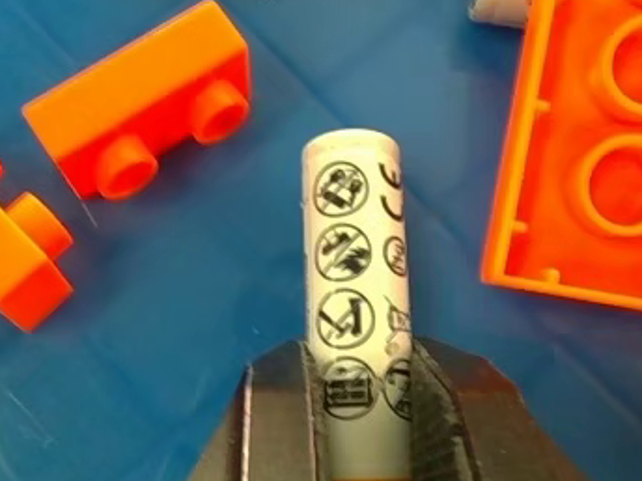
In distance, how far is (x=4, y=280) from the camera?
9.6 cm

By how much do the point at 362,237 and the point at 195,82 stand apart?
3.4 centimetres

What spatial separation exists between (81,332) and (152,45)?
45 mm

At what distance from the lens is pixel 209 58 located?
4.28 inches

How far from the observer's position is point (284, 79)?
0.420ft

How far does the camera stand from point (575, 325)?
0.12 metres

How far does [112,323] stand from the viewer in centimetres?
11.3

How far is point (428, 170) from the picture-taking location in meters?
0.12

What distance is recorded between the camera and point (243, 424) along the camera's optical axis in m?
0.08

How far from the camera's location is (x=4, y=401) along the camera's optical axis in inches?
4.26

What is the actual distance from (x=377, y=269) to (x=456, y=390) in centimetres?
2.5

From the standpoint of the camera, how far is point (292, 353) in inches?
3.65

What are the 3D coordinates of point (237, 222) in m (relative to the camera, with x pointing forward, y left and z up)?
(0.120, 0.014, 0.003)

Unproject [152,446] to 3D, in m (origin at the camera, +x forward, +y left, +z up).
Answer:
(0.108, 0.026, -0.031)

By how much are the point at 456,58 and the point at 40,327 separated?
8.3 centimetres

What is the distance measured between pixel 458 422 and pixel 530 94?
5.2cm

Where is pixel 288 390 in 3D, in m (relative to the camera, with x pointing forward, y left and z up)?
(0.082, 0.004, -0.017)

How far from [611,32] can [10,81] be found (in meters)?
0.10
